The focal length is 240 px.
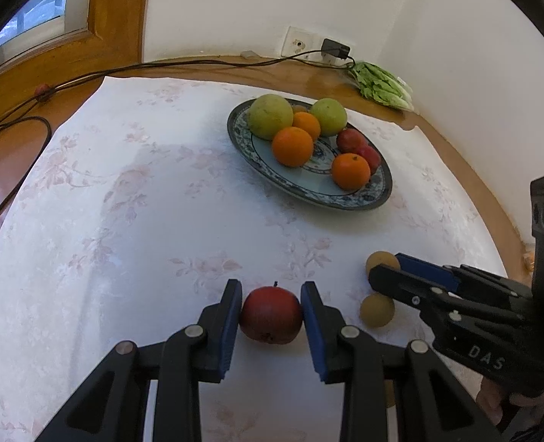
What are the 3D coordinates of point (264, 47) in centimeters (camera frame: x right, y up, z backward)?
(-1.6, 40.2, -43.6)

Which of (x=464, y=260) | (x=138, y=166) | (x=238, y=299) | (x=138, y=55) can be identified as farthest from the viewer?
(x=138, y=55)

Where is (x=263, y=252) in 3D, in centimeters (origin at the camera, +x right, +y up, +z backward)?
(-0.5, -2.0, -15.0)

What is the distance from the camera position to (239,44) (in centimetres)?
40.1

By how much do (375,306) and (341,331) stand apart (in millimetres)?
67

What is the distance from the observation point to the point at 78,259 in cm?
10.8

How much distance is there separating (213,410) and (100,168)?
188 millimetres

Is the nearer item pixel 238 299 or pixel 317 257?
pixel 238 299

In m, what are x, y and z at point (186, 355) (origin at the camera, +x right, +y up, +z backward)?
(-0.028, -0.043, -0.063)

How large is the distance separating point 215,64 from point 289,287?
16.29 inches

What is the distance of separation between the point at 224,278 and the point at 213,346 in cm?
6.2

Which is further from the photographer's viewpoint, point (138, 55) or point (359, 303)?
point (138, 55)

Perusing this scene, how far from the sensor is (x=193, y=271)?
0.425 feet

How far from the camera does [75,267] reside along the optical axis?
0.105 metres

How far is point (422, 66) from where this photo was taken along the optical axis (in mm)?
510

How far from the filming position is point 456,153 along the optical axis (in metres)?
0.505

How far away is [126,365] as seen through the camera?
5.4 cm

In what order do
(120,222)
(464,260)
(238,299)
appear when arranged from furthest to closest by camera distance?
(464,260), (120,222), (238,299)

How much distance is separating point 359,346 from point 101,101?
342 mm

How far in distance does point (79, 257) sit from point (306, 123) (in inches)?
8.57

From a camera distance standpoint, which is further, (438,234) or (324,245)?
(438,234)

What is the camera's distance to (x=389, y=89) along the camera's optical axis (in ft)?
1.496

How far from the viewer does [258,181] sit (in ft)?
0.614
